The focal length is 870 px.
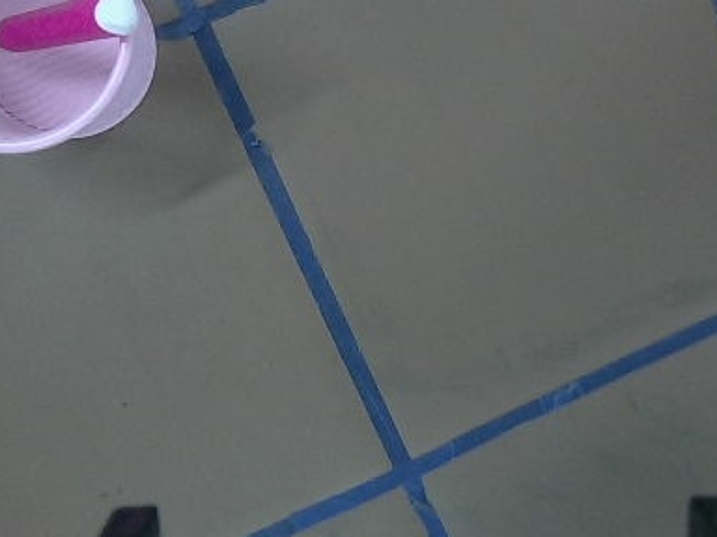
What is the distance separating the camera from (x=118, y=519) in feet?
0.472

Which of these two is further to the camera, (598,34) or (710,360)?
(710,360)

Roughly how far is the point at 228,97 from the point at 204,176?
1.53 inches

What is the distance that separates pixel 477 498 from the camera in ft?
1.489

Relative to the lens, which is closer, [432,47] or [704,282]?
[432,47]

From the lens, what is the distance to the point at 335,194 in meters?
0.418

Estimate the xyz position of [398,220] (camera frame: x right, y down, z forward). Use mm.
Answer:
(20, -23, 424)

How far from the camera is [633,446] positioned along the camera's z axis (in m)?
0.458

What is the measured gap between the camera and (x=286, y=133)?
0.411 m

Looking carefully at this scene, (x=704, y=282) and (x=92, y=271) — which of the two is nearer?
(x=92, y=271)

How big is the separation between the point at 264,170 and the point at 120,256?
0.079 metres

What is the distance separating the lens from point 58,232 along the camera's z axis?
1.338 feet

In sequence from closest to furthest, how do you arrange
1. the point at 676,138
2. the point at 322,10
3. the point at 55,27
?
the point at 55,27, the point at 322,10, the point at 676,138

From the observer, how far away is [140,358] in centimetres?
42.3

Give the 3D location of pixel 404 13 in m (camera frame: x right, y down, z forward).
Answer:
(0.022, -0.121, 0.406)

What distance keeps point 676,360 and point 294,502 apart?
20.8 cm

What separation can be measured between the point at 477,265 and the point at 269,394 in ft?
0.395

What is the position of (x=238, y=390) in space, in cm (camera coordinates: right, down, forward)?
(-5.9, 6.0, 43.1)

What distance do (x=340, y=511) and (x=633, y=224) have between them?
20.7 cm

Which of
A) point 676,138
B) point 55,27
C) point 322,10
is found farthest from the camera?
point 676,138

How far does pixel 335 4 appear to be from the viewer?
0.402 metres

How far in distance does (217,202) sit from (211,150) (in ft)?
0.082

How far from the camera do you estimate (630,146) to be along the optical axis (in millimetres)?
429
